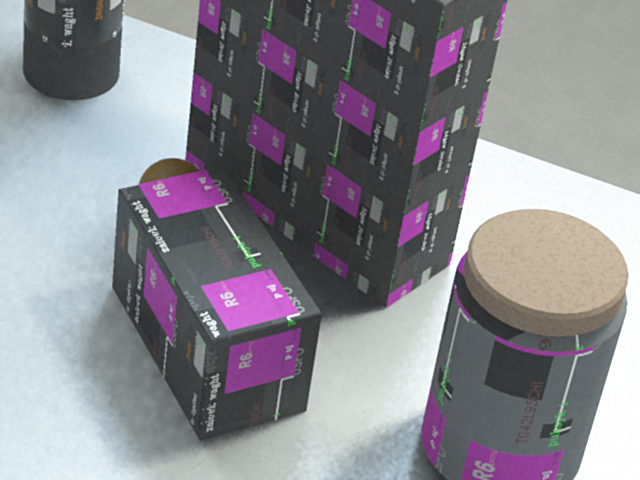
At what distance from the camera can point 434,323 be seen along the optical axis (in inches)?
43.79

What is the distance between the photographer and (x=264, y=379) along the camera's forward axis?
1.016m

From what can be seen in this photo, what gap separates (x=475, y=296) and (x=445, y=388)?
0.064 metres

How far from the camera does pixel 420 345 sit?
3.602ft

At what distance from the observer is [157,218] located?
3.417 feet

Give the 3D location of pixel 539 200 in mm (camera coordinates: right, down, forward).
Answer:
(132, -24, 1203)

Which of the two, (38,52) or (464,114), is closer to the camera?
(464,114)

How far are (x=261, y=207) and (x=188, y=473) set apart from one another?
0.203 meters

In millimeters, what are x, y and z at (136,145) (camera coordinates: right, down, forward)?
(-110, -57, 1198)

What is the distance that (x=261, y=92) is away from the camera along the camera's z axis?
1110 millimetres

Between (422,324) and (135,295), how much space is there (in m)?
0.162

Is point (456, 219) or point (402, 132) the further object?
point (456, 219)

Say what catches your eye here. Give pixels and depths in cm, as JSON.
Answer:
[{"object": "jar", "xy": [525, 348], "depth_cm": 94.1}]

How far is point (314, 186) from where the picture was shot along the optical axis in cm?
111.3

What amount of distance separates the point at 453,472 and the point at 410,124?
0.180 m

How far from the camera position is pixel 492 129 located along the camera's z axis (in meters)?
2.788

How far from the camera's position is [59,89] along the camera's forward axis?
1218 millimetres

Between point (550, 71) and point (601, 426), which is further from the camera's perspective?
point (550, 71)
